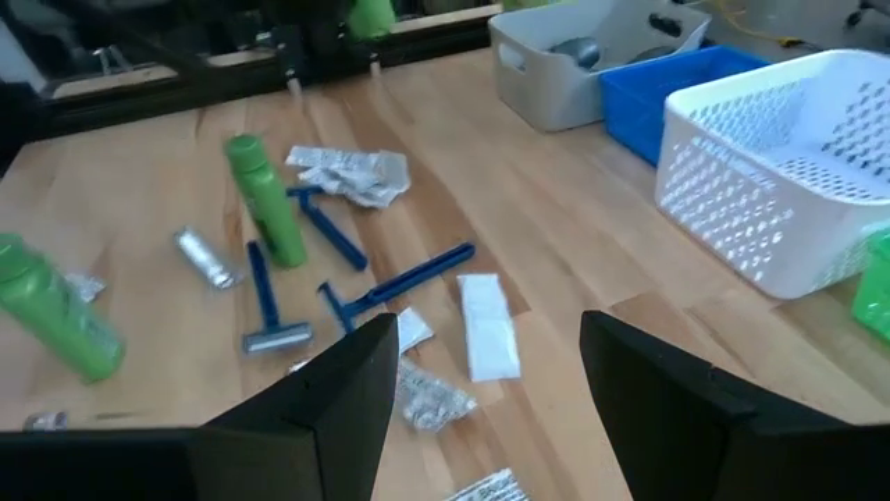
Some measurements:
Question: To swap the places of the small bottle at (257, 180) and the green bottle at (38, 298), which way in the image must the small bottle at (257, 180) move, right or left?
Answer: left

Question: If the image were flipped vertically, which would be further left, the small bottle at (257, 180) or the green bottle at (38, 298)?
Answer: the green bottle

